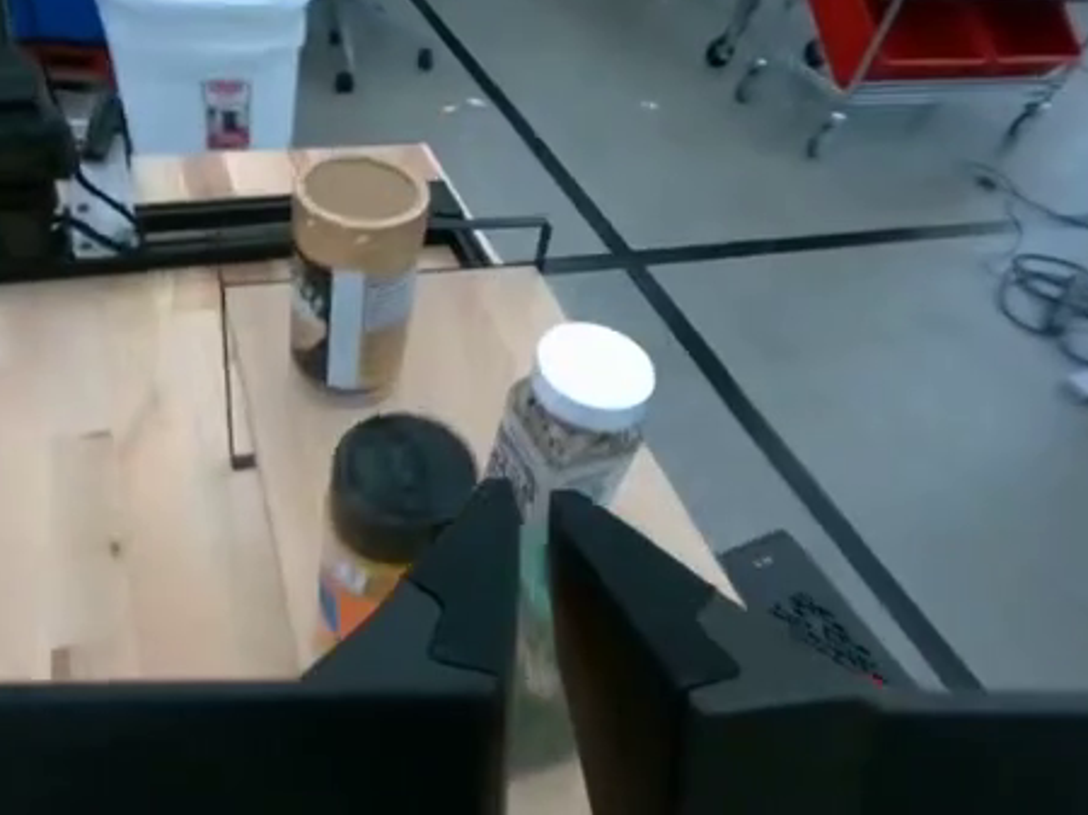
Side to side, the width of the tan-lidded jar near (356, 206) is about 0.05 metres.
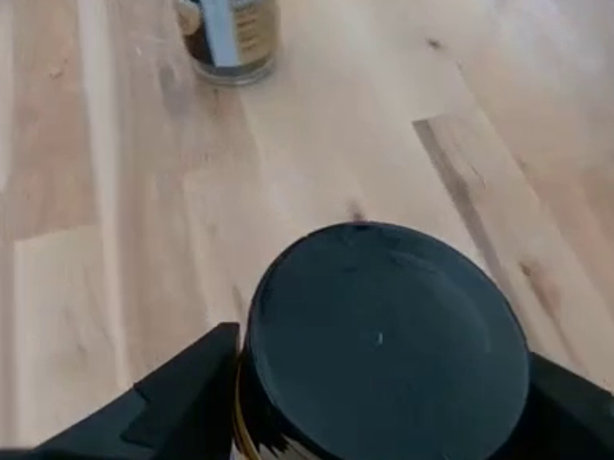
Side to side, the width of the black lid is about 0.04 metres.
